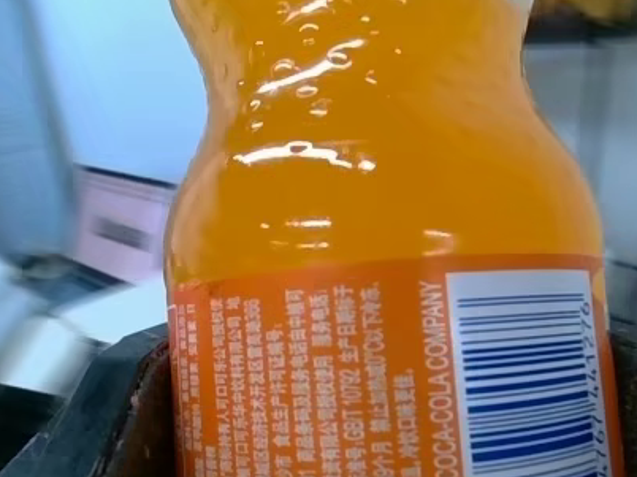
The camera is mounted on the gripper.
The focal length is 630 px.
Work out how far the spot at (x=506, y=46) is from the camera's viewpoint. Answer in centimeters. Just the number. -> 8.4
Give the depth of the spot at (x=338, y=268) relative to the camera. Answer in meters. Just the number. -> 0.064
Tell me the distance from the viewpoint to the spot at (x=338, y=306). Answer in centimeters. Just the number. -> 6.4
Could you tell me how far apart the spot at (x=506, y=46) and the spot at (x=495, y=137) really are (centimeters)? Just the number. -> 1.7
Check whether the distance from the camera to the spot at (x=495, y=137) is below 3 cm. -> Nope.
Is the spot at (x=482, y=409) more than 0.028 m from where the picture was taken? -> Yep.
